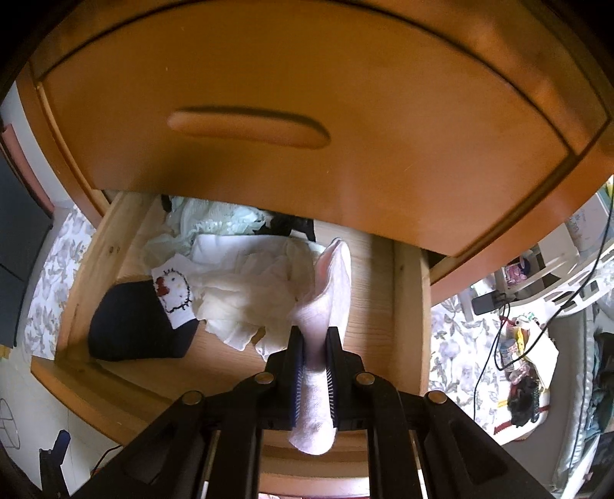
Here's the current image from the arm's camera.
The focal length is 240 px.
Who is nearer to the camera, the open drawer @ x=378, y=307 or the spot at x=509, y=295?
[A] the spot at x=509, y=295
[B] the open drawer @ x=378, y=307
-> B
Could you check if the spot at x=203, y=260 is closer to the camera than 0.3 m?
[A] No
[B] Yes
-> B
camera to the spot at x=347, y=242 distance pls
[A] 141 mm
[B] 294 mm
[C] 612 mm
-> B
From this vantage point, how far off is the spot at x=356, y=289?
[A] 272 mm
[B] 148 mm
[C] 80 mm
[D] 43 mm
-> A
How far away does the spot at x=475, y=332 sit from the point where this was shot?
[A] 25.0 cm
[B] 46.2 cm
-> B
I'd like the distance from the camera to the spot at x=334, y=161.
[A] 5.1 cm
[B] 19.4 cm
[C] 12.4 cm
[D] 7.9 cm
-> C
